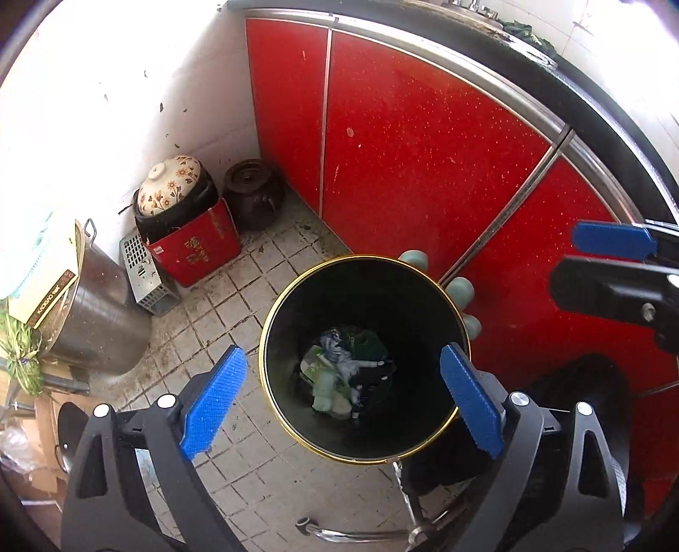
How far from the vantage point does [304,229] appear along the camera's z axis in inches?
36.72

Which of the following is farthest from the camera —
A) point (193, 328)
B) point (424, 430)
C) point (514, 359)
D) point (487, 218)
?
point (193, 328)

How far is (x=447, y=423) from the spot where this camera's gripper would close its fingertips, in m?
0.20

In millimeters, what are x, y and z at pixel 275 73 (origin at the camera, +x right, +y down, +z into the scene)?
(-163, -503, 494)

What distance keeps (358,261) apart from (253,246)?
0.66 meters

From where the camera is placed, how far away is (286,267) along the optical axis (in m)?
0.86

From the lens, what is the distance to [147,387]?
630mm

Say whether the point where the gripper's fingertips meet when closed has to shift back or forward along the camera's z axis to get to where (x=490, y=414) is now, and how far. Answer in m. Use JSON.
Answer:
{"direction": "back", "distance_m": 0.068}

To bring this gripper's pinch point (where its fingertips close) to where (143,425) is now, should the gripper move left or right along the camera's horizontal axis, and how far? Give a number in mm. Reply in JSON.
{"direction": "left", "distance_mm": 58}

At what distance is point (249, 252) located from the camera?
0.88 meters

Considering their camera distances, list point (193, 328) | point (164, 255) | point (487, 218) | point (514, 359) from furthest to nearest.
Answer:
1. point (193, 328)
2. point (164, 255)
3. point (514, 359)
4. point (487, 218)

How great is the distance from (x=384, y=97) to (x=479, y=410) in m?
0.41

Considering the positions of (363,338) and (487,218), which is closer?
(487,218)

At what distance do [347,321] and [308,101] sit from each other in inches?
18.66

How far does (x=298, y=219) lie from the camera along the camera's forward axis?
0.95 metres

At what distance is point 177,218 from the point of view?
579 mm

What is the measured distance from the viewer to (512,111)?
197mm

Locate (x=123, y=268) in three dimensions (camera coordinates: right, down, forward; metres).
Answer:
(-0.759, -0.025, 0.676)

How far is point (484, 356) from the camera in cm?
49.1

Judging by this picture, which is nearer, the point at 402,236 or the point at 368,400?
the point at 368,400

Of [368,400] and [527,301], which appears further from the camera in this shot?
[368,400]

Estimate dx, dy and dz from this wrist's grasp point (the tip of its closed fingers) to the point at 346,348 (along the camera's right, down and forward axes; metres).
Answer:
(0.011, 0.098, 0.329)

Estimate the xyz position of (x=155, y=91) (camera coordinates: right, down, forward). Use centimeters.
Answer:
(-50.4, -49.8, 43.7)

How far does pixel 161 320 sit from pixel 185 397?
880mm

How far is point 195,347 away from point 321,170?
0.65 meters

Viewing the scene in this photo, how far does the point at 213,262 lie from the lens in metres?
0.79

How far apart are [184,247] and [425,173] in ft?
2.13
